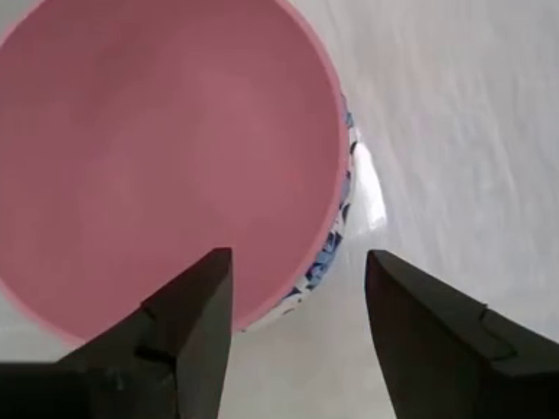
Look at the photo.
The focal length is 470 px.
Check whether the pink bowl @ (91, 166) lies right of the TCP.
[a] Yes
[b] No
b
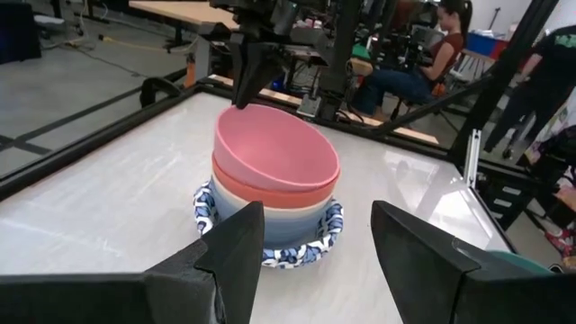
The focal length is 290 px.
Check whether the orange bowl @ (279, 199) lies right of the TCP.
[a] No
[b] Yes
a
